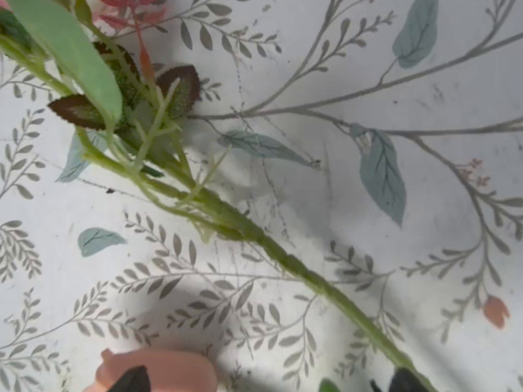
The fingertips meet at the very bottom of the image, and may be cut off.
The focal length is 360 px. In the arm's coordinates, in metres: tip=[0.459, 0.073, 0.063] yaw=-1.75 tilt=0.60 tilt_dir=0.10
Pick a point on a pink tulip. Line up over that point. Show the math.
Pink tulip: at (184, 382)
Spot straight below the gripper: (288, 330)
Error right in the picture ≈ -0.034 m
Error up in the picture ≈ -0.011 m
Picture right, in the arm's axes = (cos(yaw), sin(yaw)) = (cos(-1.75), sin(-1.75)) = (-0.178, -0.984)
Picture up, in the arm's axes = (-sin(yaw), cos(yaw)) = (0.984, -0.178)
Move = error right × picture right + error up × picture up = -0.034 × (-0.178, -0.984) + (-0.011) × (0.984, -0.178) = (-0.005, 0.035) m
Target = tip + move = (0.459, 0.073) + (-0.005, 0.035) = (0.454, 0.108) m
Length of the move = √((-0.005)² + 0.035²) = 0.035 m
Lined up before the move (within 0.02 m)? 0.035 ≥ 0.02, so no
